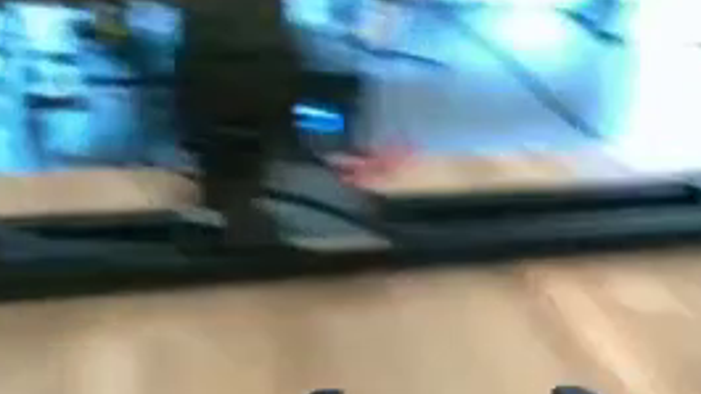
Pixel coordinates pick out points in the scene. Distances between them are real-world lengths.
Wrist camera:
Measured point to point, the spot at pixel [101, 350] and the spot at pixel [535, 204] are 0.297m apart.
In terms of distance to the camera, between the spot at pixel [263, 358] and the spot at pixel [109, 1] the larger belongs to the spot at pixel [109, 1].
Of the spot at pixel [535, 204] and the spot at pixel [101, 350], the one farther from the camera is the spot at pixel [535, 204].
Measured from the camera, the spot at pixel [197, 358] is 0.442m away.
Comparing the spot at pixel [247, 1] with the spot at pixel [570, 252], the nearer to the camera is the spot at pixel [247, 1].
